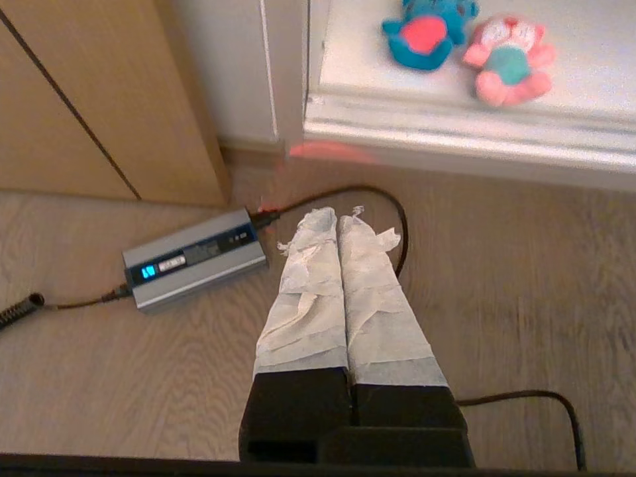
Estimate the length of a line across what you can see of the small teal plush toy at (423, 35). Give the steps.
Actual span ≈ 13.8 cm
Edges: (386, 35), (465, 35)
Apparent span = 465 − 386 = 79 px
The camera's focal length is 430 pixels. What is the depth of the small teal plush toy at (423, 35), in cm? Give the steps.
Distance = focal length × actual span ÷ apparent span = 430 × 13.8 ÷ 79 = 75.1 cm
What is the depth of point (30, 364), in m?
0.678
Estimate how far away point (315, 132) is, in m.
0.753
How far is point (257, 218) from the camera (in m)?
0.742
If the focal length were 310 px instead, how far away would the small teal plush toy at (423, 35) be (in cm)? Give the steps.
Distance = focal length × actual span ÷ apparent span = 310 × 13.8 ÷ 79 = 54.2 cm
